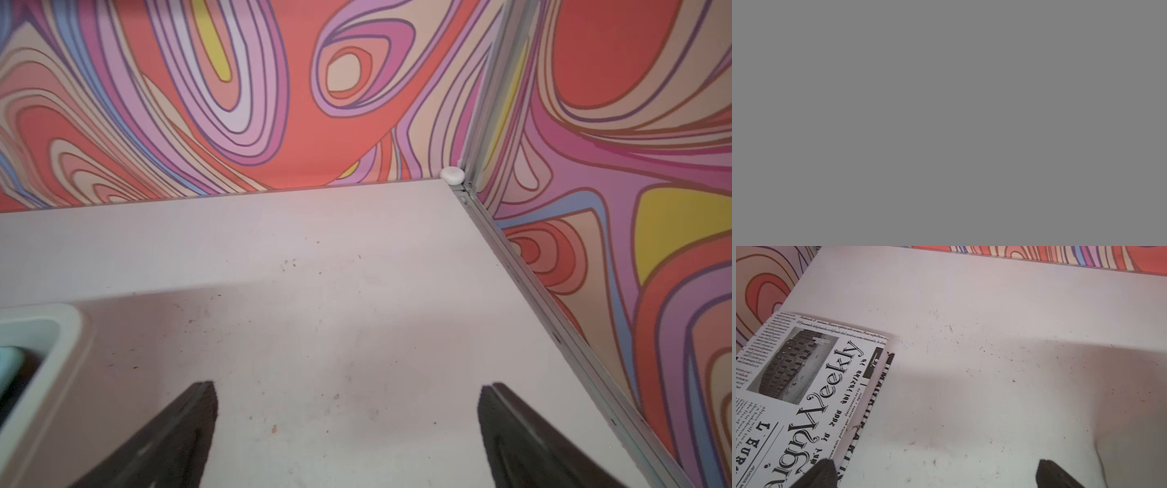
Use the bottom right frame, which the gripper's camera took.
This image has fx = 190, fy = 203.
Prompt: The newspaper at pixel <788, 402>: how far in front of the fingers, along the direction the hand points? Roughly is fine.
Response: About 12 centimetres along the axis.

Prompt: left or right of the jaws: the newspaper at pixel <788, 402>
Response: From what I can see, left.

